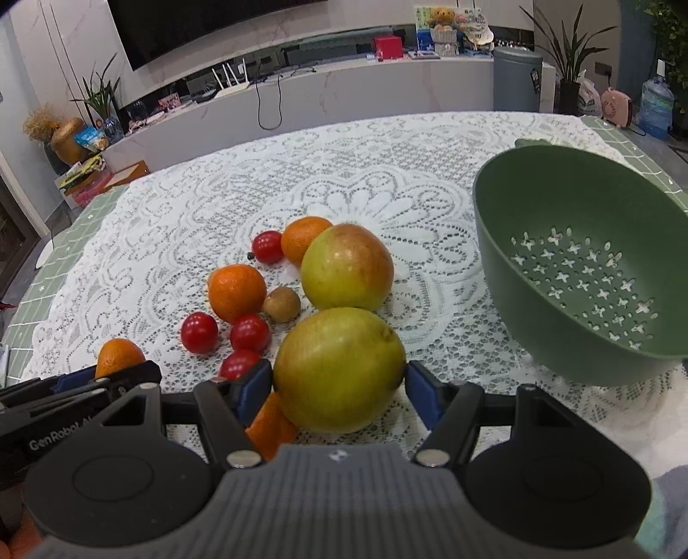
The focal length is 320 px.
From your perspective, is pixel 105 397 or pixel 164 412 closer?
pixel 164 412

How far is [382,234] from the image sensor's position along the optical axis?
29.1cm

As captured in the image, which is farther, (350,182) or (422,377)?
(350,182)

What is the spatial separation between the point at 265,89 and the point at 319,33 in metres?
0.474

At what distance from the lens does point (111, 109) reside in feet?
4.973

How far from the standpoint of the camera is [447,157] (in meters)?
0.367

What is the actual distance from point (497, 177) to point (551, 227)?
90 mm

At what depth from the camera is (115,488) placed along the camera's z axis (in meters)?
0.039

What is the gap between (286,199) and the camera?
0.362 meters

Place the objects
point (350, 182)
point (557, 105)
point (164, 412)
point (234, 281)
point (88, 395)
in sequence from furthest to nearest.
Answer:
point (557, 105) > point (350, 182) > point (234, 281) > point (88, 395) > point (164, 412)

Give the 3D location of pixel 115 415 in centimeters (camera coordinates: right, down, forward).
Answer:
(-6.0, 3.4, 6.6)

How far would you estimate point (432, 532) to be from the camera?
3.7 cm

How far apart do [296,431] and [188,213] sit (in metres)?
0.342

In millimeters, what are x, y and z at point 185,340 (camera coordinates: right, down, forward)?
(-119, 39, 227)

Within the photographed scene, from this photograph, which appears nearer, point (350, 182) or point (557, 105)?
point (350, 182)

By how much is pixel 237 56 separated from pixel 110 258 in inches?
67.05

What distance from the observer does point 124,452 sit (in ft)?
0.165

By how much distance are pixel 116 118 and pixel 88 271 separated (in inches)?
79.26

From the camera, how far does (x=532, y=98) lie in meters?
1.137

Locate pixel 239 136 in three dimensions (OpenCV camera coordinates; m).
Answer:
(-0.558, -0.852, 1.597)

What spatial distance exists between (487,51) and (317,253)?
1.853 metres

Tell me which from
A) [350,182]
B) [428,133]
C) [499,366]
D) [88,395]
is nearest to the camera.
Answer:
[88,395]

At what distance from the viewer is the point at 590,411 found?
0.495ft
